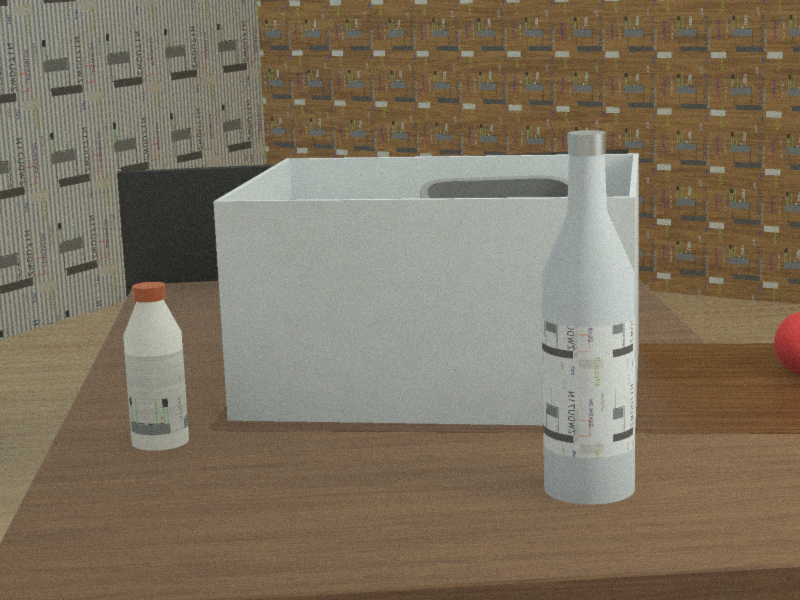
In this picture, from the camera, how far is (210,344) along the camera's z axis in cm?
180.5

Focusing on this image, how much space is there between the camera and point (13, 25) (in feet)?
15.08

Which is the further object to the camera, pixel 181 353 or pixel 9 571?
pixel 181 353

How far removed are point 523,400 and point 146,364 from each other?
358 millimetres

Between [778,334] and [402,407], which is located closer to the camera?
[402,407]

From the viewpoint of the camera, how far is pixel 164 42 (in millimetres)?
5183

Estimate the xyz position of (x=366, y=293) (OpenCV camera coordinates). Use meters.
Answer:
(-0.032, -0.006, 1.452)

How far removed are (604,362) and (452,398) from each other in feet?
0.90

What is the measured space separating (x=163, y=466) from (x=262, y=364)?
161mm

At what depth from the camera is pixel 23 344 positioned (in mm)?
4593

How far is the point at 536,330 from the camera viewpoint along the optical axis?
143.3 cm

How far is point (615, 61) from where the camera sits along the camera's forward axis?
4.89m

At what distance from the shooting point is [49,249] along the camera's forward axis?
4810 millimetres

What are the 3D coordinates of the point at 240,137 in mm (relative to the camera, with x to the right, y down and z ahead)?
(-587, -598, 5584)

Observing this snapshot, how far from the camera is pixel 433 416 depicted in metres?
1.47

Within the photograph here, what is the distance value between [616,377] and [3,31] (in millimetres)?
3714

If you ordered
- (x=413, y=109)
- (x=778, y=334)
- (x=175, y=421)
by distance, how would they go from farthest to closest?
(x=413, y=109) → (x=778, y=334) → (x=175, y=421)

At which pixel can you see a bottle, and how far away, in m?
(588,342), 1.214 m
